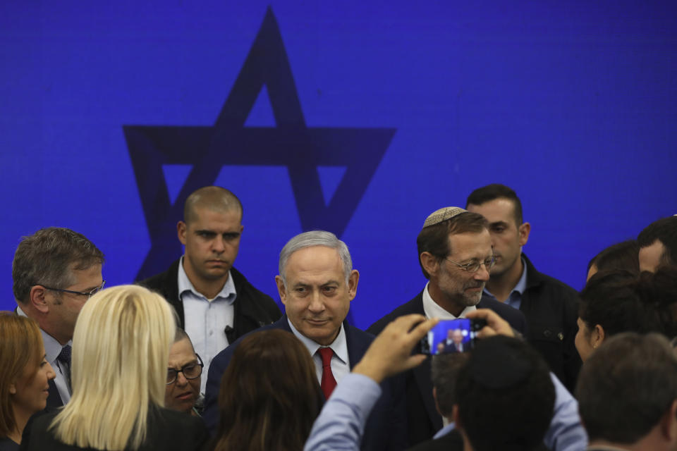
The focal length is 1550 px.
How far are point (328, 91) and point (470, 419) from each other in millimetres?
6680

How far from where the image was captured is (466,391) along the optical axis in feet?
10.9

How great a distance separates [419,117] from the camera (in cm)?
989

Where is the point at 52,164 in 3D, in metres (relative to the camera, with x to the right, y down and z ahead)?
(-1.79, -0.38, 9.73)

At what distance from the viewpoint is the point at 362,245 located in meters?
9.91

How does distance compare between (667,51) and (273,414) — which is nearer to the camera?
(273,414)

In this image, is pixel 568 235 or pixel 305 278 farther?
pixel 568 235

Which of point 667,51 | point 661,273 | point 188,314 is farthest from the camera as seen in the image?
point 667,51

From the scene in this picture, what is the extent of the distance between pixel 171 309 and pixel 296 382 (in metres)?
0.63

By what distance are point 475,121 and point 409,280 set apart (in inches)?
43.2

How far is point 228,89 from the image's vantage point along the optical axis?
9.78 metres

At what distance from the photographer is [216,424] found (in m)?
4.63

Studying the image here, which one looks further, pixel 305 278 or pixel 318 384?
pixel 305 278

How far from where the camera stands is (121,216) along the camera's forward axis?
32.1 ft

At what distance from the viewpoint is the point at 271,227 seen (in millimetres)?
9914

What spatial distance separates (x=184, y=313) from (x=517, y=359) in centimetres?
521

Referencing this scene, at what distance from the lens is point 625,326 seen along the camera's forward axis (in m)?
5.00

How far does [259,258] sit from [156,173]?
853 mm

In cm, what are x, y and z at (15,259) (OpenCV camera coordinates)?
(-130, 14, 625)

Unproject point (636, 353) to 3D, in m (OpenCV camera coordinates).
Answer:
(0.64, 0.27, 3.34)

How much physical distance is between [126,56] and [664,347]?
269 inches

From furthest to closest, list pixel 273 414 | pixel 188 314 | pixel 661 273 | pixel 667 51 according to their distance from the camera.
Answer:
pixel 667 51
pixel 188 314
pixel 661 273
pixel 273 414

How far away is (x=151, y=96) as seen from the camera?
978 cm
